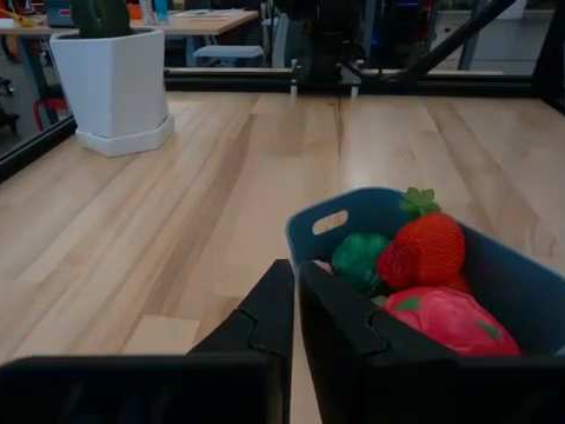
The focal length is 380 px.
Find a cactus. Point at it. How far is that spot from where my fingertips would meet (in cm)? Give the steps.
Where the fingertips would meet: pixel (295, 282), depth: about 11.0 cm
Cactus: pixel (101, 18), depth: about 43.8 cm
Forward = object depth - fingertip depth = 43.8 - 11.0 = 32.8 cm
Right of the fingertips: about -19.4 cm
Down from the fingertips: about -24.8 cm
Distance = sqrt(forward^2 + right^2 + down^2) = sqrt(32.8^2 + (-19.4)^2 + (-24.8)^2) = 45.5 cm
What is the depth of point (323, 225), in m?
0.295
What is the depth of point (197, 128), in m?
0.571
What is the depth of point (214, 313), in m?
0.271
